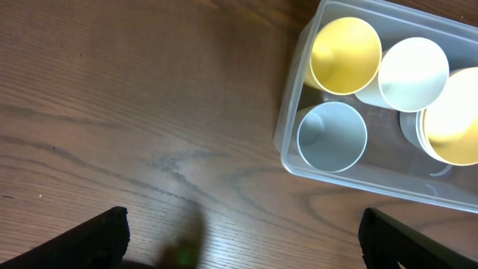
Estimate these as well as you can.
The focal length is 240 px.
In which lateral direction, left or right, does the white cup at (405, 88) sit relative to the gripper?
Right, as far as I can tell.

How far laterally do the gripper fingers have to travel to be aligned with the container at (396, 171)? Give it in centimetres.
Should be 23 centimetres to the right.

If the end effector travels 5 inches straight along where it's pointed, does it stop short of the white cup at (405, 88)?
Yes.

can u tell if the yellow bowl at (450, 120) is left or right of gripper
Looks like right.

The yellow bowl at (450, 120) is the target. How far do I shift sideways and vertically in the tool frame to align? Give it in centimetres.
Go 29 centimetres to the right and 6 centimetres down.

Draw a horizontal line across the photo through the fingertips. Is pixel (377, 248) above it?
No.

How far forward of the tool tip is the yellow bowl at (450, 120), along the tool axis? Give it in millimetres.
The yellow bowl at (450, 120) is 237 millimetres ahead.

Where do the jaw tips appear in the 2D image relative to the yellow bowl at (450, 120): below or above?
In the 2D image, the jaw tips are below the yellow bowl at (450, 120).

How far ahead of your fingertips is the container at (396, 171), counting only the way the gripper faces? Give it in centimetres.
23 centimetres from the fingertips.

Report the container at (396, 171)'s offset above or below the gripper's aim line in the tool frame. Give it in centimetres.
In the gripper's frame, the vertical correction needed to align with the container at (396, 171) is 14 centimetres down.

